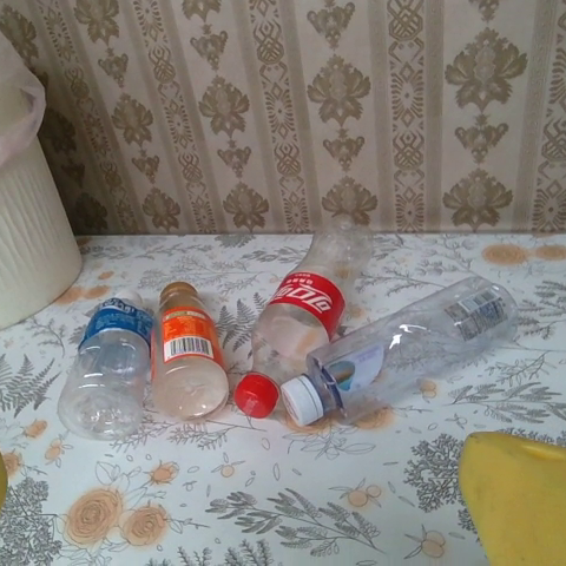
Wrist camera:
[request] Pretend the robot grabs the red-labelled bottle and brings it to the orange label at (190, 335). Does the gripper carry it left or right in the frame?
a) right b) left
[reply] b
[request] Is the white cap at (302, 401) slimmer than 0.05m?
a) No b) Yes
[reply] b
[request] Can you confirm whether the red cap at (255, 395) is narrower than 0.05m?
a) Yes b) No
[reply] a
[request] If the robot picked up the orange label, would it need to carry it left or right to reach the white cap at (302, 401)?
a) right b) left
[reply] a
